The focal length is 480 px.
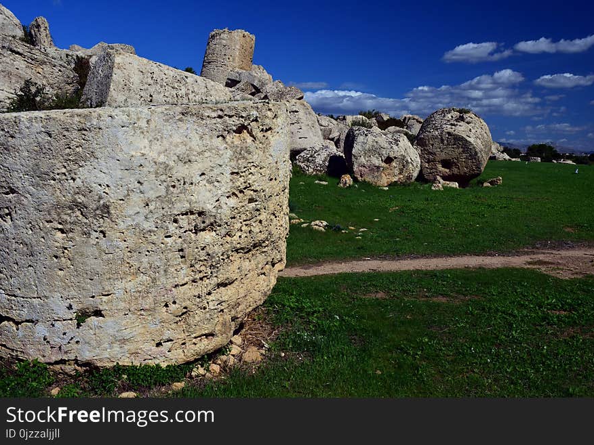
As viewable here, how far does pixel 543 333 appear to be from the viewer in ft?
22.8

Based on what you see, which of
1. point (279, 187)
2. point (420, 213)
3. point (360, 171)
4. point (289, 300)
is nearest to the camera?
point (279, 187)

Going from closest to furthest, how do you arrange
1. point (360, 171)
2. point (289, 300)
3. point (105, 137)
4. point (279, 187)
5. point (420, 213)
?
point (105, 137) < point (279, 187) < point (289, 300) < point (420, 213) < point (360, 171)

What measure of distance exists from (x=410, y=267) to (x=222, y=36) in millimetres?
23329

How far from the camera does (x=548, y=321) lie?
24.1 ft

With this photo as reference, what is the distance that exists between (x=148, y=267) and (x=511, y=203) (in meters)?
15.0

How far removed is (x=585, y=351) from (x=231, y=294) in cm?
473

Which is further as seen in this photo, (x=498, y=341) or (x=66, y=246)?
(x=498, y=341)

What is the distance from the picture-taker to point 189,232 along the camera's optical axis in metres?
5.08

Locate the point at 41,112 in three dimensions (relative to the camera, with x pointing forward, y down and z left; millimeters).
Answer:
(4695, -1073, 2495)

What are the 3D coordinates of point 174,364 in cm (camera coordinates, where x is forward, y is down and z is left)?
(533, 158, 136)

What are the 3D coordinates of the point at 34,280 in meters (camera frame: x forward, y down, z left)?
(4.86, 0.58, 2.65)

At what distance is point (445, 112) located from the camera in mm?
20641

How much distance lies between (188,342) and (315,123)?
2007cm

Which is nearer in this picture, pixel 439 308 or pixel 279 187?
pixel 279 187

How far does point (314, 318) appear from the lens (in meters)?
7.05

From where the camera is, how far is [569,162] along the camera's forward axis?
3456cm

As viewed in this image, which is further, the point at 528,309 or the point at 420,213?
the point at 420,213

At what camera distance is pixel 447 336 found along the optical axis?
6.83 m

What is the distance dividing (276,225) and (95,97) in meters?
2.85

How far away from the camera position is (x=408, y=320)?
739cm

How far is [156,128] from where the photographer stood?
4.83 metres
